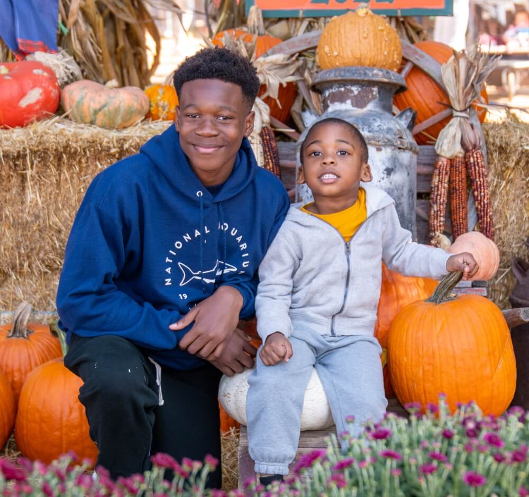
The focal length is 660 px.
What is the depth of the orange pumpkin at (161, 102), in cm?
416.8
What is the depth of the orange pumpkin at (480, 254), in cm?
303.3
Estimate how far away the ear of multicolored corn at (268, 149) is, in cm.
363.5
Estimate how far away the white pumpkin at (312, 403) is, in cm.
227.3
